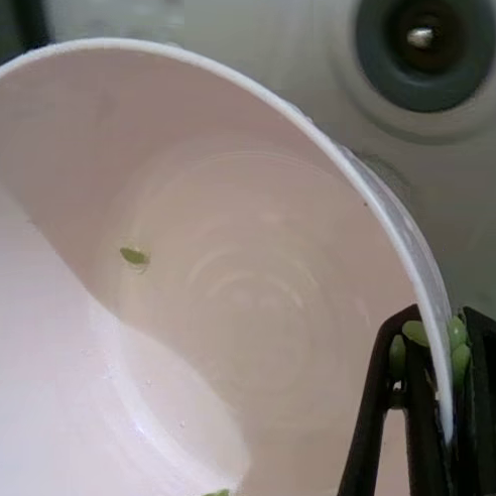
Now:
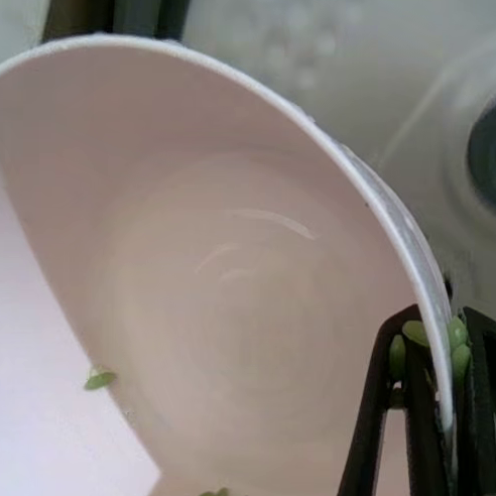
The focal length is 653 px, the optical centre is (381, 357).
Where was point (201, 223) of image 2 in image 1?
[98, 198]
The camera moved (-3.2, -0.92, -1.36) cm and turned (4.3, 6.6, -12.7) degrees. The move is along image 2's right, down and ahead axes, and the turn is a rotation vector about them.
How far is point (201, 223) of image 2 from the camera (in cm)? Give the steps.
Same point in image 1: (98, 198)
Lens distortion: small
With the camera's turn undone = (98, 198) rotated by (-4.3, -6.6, 12.7) degrees = (50, 173)
Parallax in x = 50 − 201 = -151 px
Pixels from centre = 50 − 381 = -331 px
Depth = (focal length × move right − pixels from centre × move ahead) ÷ parallax = (653 × (-3.2) − (-331) × (-1.36)) ÷ (-151) = (-2089.6 − 450.16) ÷ (-151) = -2539.76 ÷ (-151) = 16.8 cm
